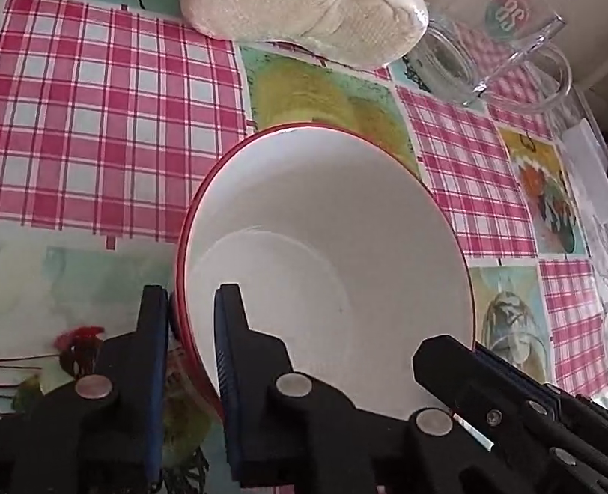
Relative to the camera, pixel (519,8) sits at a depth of 26 centimetres.
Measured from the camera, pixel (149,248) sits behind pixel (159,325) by 7 centimetres.
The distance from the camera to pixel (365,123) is 26 centimetres.
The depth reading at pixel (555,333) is 32 centimetres.
